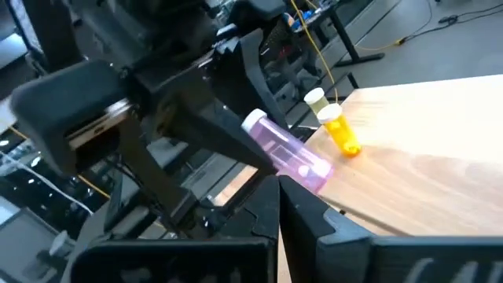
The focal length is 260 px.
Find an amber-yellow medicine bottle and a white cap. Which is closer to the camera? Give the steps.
Amber-yellow medicine bottle: pixel (331, 118), depth ≈ 27.9 cm
White cap: pixel (257, 114), depth ≈ 17.7 cm
Compare the depths: 17.7 < 27.9
Closer: white cap
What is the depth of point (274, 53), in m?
2.28
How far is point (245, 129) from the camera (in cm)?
17.1
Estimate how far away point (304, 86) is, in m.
3.35
